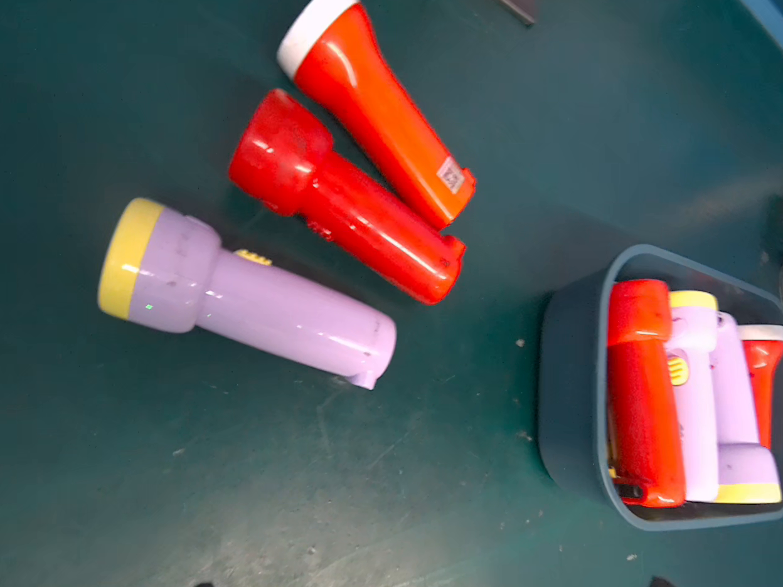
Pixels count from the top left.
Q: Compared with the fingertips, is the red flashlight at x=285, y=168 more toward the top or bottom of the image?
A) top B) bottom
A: A
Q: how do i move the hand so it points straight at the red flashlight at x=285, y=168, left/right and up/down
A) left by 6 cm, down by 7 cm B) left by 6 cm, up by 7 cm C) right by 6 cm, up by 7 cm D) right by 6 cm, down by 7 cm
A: B
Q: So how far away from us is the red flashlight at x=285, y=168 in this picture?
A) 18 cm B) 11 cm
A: A
